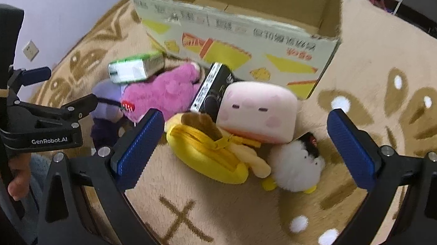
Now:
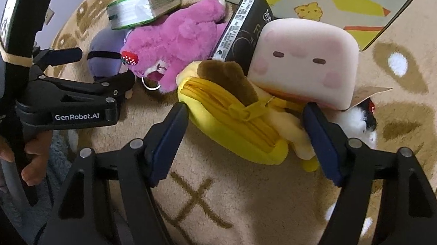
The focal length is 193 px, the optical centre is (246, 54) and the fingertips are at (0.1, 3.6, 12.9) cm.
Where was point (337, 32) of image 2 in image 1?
[276, 89]
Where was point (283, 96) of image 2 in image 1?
[240, 134]
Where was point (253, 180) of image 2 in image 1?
[226, 201]
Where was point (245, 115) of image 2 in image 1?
[214, 146]
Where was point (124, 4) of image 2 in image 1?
[124, 64]
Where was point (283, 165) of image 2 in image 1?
[247, 185]
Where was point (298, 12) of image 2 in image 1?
[253, 74]
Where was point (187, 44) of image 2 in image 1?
[172, 99]
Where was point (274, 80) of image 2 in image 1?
[233, 124]
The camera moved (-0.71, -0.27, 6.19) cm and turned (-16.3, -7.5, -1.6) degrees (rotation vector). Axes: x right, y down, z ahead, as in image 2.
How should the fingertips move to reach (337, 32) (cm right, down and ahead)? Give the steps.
In image 1: (276, 89)
Lens distortion: too large to triangulate
Depth by eye ≈ 11.6 cm
Right of the camera ≈ 6.0 cm
Down from the camera ≈ -1.5 cm
From the fingertips = (right, down, depth) - fingertips = (6.0, -1.5, 11.6) - (0.1, 3.6, 12.9) = (5.9, -5.1, -1.3) cm
Between the fingers? no
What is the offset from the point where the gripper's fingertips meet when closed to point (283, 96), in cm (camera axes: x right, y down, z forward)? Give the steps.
In image 1: (240, 134)
Lens distortion: too large to triangulate
Depth by eye ≈ 11.6 cm
Right of the camera = (x - centre x) * depth / focal length = (283 - 246) * 11.6 / 193 = 2.2 cm
Down from the camera = (y - centre y) * depth / focal length = (96 - 54) * 11.6 / 193 = 2.5 cm
From the fingertips = (right, down, depth) - fingertips = (2.2, 2.5, 11.6) - (0.1, 3.6, 12.9) = (2.1, -1.1, -1.3) cm
Between the fingers? maybe
